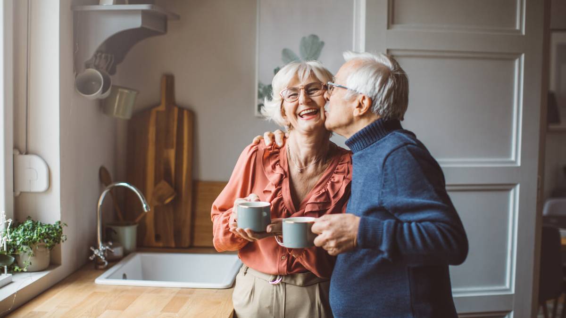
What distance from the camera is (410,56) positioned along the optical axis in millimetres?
2025

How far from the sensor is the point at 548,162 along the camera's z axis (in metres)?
4.54

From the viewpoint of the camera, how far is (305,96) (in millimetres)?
1418

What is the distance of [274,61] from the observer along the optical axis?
2242mm

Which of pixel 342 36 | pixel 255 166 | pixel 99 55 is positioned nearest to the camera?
pixel 255 166

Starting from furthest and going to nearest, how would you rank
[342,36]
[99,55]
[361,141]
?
[342,36], [99,55], [361,141]

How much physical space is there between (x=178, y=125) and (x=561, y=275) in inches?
96.7

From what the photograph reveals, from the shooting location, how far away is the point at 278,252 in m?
1.40

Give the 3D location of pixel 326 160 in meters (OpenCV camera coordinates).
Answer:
(0.14, 0.01, 1.49)

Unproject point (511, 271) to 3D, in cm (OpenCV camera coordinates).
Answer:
(105, 52, 213)

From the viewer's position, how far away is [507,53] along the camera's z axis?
2053mm

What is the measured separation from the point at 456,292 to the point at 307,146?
114cm

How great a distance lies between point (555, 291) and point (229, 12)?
2528 mm

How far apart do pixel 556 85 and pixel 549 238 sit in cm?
236

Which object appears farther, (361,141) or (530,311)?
(530,311)

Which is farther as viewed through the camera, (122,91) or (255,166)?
(122,91)

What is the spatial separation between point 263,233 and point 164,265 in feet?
3.45

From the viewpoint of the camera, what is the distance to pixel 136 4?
2066 millimetres

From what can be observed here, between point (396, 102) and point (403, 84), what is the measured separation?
52mm

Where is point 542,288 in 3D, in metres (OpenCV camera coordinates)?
(1.57, 0.78, 2.81)

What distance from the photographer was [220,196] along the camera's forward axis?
1471 mm

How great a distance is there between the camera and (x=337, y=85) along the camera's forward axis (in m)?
1.22
